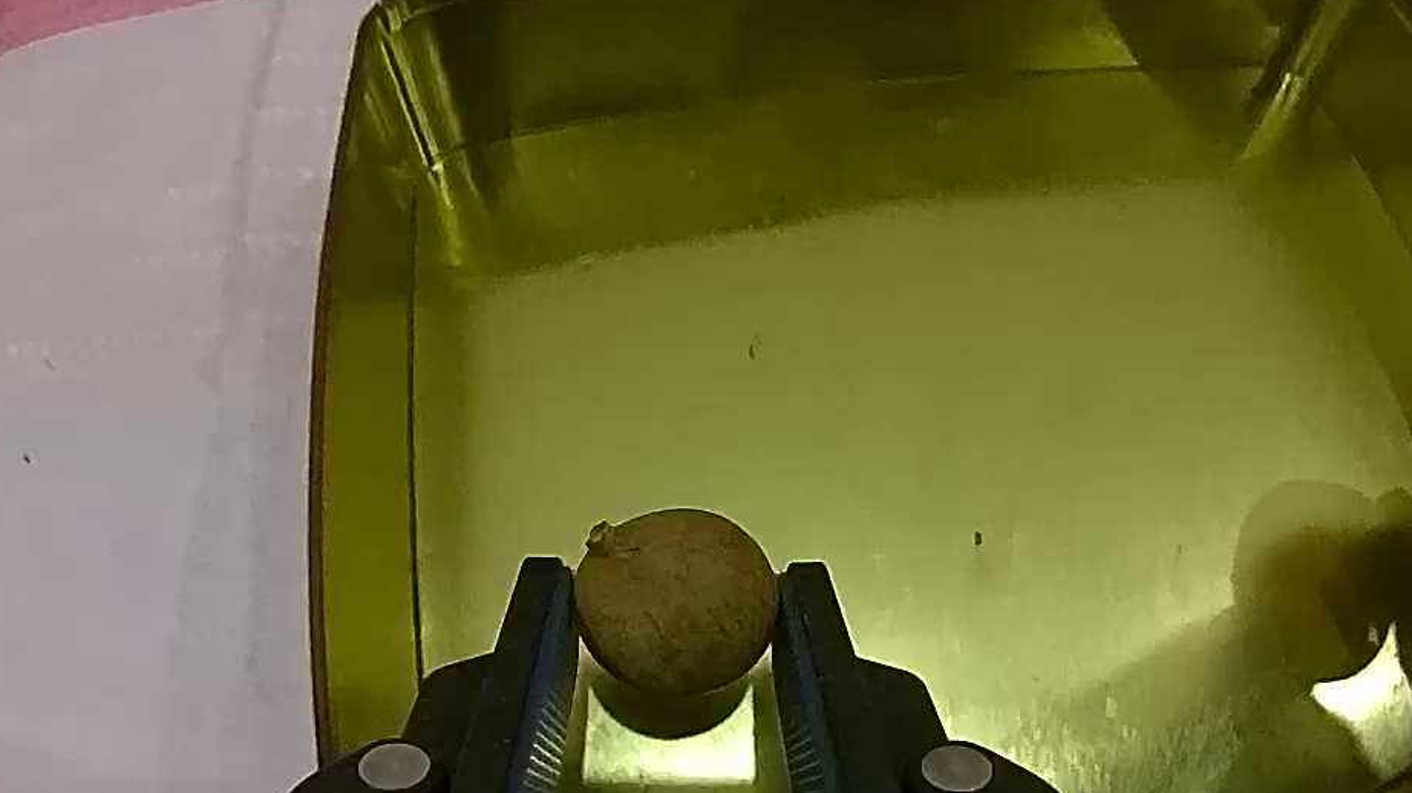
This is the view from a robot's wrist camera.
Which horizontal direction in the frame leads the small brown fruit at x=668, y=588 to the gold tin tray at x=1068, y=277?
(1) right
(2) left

(1) right

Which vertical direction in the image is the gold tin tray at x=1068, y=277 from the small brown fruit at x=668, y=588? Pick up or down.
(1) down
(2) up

(2) up

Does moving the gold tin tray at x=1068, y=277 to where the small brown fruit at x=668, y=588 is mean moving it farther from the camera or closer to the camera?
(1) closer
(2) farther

(1) closer

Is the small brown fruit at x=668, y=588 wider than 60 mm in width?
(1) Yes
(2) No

(2) No

